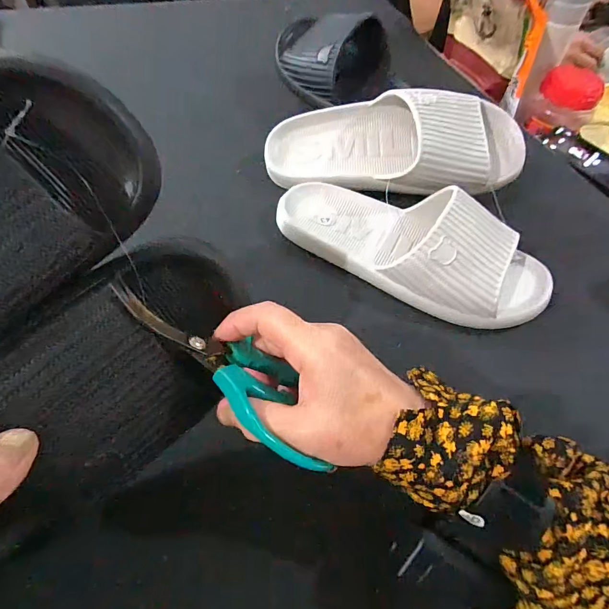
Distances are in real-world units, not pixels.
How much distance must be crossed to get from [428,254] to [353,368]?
0.546 ft

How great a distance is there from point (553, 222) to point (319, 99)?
1.124 ft

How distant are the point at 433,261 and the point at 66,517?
314 millimetres

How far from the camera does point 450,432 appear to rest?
0.202m

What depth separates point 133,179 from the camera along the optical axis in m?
0.210

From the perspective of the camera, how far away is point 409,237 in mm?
385

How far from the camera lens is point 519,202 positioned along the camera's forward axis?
551 mm

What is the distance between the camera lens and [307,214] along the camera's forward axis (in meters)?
0.396

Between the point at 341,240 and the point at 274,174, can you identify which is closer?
the point at 341,240

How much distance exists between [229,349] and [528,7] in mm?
616

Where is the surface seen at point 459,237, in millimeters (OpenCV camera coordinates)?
(133, -58, 331)

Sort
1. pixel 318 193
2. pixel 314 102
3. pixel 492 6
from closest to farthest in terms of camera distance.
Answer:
pixel 318 193 < pixel 314 102 < pixel 492 6

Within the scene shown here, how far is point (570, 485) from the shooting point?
8.04 inches

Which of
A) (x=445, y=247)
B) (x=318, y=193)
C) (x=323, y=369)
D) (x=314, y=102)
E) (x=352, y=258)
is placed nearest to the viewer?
(x=323, y=369)

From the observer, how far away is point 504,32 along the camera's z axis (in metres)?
0.572

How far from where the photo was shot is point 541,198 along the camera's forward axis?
528mm

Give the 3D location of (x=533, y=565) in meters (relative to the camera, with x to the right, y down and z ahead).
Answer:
(0.117, 0.133, 0.196)

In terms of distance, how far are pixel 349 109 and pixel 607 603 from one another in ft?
1.456

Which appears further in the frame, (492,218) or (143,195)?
(492,218)

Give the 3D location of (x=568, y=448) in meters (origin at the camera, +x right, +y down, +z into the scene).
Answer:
(0.158, 0.086, 0.230)

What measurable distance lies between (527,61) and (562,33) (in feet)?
0.373

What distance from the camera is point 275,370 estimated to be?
0.795ft

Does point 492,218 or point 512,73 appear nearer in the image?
point 492,218
